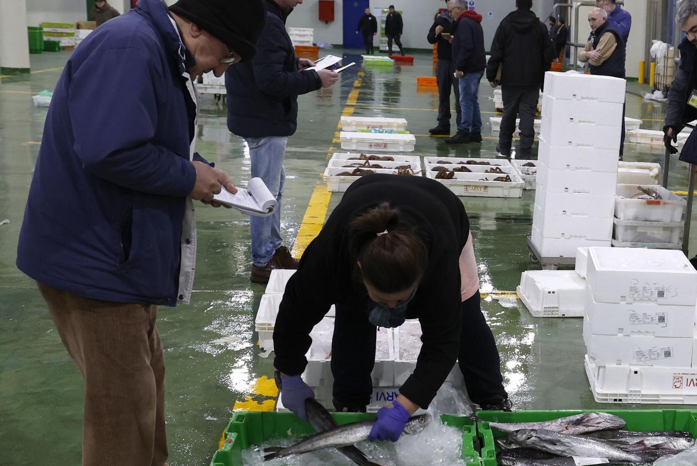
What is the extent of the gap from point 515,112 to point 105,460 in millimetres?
8629

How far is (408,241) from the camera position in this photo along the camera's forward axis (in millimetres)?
2603

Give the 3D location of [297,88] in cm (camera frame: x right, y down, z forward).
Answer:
(-31, -88, 562)

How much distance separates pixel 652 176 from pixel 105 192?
7146 millimetres

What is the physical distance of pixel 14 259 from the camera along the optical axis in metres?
6.61

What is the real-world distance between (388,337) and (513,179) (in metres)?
5.23

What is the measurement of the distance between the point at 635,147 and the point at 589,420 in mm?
9799

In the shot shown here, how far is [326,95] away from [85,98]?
630 inches

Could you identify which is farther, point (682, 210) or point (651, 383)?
point (682, 210)

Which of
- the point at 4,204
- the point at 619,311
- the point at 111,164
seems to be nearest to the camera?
the point at 111,164

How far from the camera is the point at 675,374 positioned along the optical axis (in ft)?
14.3

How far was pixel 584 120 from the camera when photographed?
20.4 ft

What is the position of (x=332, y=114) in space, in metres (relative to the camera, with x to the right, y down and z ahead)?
(-0.27, -1.96, 15.30)

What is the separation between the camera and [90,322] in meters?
2.76

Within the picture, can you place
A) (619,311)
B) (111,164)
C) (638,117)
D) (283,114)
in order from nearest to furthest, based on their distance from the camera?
1. (111,164)
2. (619,311)
3. (283,114)
4. (638,117)

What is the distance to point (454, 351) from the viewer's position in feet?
10.1

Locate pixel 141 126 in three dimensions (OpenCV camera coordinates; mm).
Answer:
(-569, -292, 2547)

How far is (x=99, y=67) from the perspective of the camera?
2.56 metres

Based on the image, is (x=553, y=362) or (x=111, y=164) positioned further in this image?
(x=553, y=362)

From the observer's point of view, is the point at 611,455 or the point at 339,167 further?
the point at 339,167

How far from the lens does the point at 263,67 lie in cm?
554

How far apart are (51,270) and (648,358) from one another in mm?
2882

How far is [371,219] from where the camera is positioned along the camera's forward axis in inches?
104
